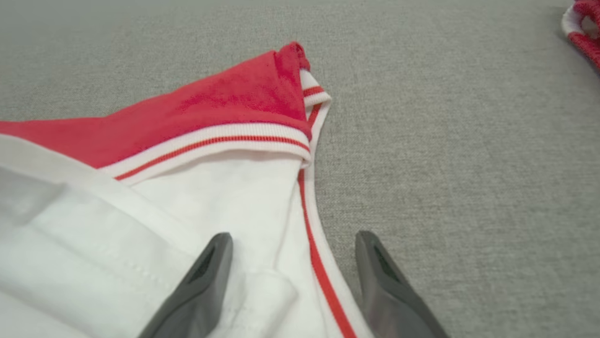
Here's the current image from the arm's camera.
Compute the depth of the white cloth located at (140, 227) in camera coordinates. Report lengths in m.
approximately 0.101 m
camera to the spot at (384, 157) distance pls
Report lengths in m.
approximately 0.138 m
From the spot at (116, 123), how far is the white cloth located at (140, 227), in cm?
approximately 6.8 cm
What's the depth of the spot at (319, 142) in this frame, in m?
approximately 0.145 m
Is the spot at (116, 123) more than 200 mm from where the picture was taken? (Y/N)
N
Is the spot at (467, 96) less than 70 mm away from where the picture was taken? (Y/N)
N
